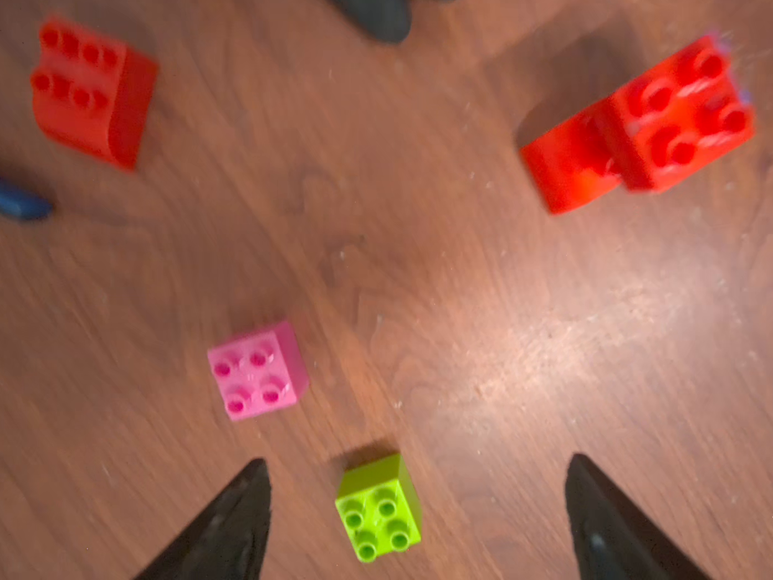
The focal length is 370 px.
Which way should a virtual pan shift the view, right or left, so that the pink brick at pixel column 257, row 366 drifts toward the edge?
right
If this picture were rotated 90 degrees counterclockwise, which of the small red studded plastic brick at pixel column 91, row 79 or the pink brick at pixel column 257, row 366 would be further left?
the small red studded plastic brick
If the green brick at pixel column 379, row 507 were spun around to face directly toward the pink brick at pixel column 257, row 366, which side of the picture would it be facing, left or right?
left
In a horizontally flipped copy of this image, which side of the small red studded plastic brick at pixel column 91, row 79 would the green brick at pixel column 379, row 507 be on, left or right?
left
